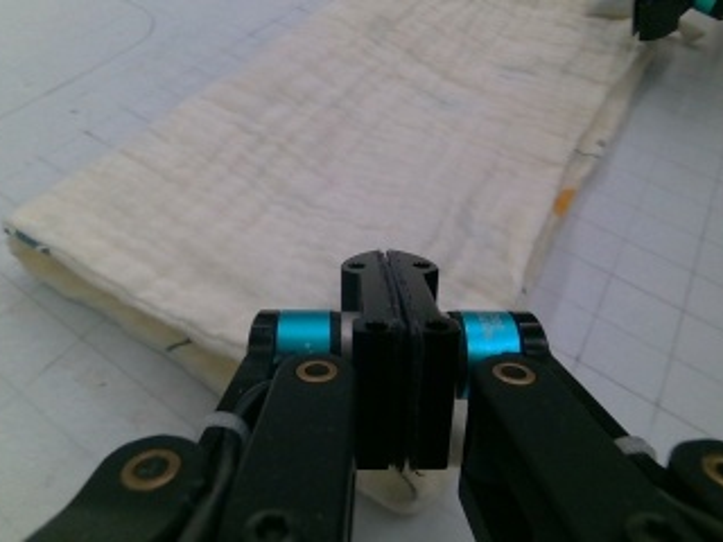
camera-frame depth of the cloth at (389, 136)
about 0.200 m
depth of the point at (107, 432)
about 0.116 m
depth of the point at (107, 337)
about 0.132 m
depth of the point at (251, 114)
about 0.199 m
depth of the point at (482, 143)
about 0.205 m
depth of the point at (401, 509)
about 0.103 m
